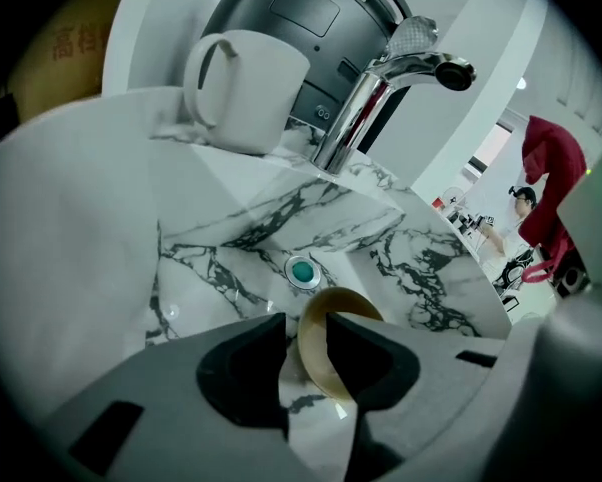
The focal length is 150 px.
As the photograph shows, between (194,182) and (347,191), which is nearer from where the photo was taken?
(194,182)

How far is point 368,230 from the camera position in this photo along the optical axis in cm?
26.7

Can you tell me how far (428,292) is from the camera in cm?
21.5

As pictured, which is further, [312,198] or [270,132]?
[312,198]

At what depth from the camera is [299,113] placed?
14.41 inches

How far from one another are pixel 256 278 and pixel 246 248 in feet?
0.162

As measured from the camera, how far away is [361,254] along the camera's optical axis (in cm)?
32.7

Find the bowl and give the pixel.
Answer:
(335,309)

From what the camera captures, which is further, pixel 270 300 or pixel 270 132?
pixel 270 300

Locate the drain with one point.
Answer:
(303,272)

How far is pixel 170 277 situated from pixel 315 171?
212 mm

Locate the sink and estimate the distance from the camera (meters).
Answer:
(406, 251), 0.262 meters

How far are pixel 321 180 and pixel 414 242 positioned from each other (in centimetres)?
22.6

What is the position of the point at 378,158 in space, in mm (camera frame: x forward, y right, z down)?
(449, 268, -289)

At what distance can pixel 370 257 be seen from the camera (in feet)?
1.102

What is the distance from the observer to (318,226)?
0.728ft

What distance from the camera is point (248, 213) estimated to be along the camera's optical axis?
171 mm

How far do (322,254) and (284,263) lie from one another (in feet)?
0.264

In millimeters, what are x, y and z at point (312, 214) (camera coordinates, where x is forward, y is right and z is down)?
(200, 15, -36)

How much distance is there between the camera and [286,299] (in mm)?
192
